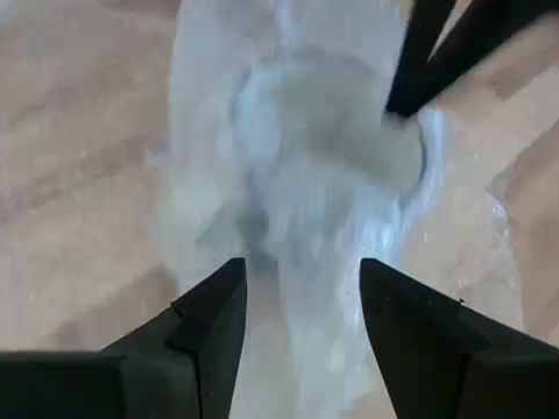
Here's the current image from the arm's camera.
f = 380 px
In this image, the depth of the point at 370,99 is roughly 32.4 cm.
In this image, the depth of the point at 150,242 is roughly 22.6 cm.
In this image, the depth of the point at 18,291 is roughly 19.7 cm.
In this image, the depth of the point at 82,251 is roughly 21.4 cm.
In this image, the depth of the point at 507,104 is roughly 36.8 cm.
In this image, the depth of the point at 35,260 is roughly 20.6 cm.
